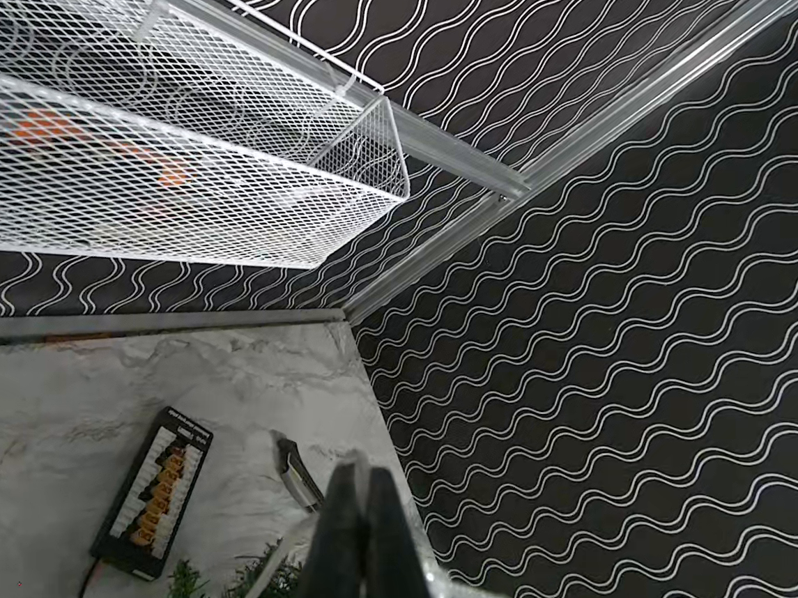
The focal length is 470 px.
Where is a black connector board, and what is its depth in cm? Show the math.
Location: (139, 529)
Edge pixels: (125, 478), (186, 507)
Apparent size = sqrt((186 - 125)^2 + (507 - 478)^2) = 68 px
True size: about 6.9 cm
Distance from the camera = focal length * true size / apparent size = 470 * 6.9 / 68 = 47.7 cm
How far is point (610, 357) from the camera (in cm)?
67.5
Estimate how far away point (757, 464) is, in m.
0.56
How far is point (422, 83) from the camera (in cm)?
48.7
